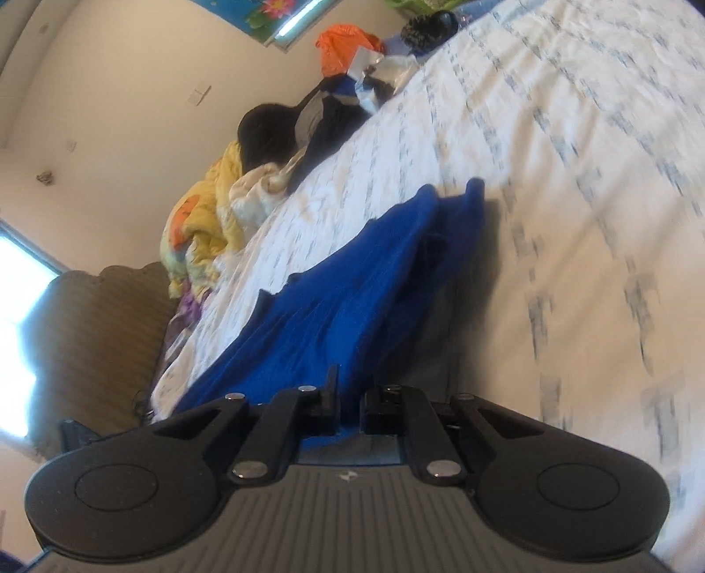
camera-nearest of the yellow quilt @ (198, 220) and the surface at (170, 58)	yellow quilt @ (198, 220)
spatial distance the yellow quilt @ (198, 220) to the surface at (283, 192) (inches)	14.0
depth of the surface at (283, 192) (inches)	34.8
depth at the surface at (272, 181) (inches)	34.8
closest between the surface at (458, 240) and the surface at (379, 48)	surface at (458, 240)
camera range to the surface at (461, 353) (inches)	8.4
the surface at (97, 357) camera distance (inches)	48.5
